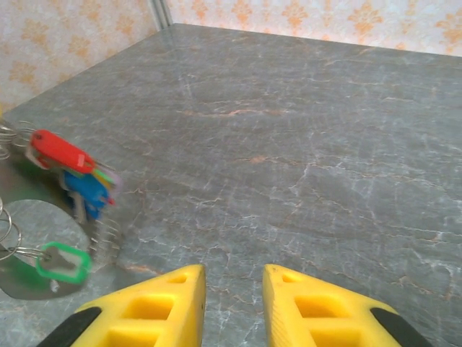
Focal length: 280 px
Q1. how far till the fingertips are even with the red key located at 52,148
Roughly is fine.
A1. 12 centimetres

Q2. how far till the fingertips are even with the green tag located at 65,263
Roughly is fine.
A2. 7 centimetres

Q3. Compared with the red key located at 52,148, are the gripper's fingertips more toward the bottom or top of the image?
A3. bottom

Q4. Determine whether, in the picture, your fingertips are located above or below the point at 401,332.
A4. above

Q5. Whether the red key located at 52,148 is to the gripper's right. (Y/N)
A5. N

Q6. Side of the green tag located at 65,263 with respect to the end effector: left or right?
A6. left

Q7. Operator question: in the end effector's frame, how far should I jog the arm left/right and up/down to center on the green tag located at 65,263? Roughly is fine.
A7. 11 centimetres left, then 7 centimetres down

